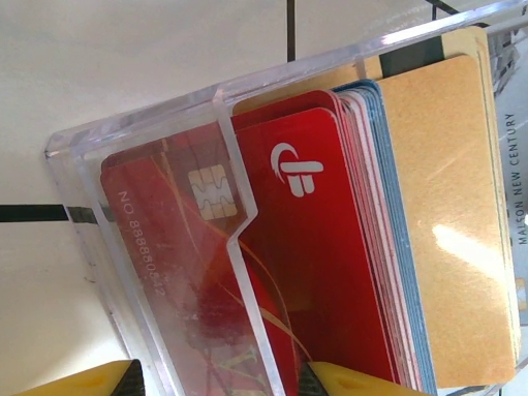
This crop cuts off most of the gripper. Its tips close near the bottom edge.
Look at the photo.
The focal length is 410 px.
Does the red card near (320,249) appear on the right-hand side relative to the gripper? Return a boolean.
True
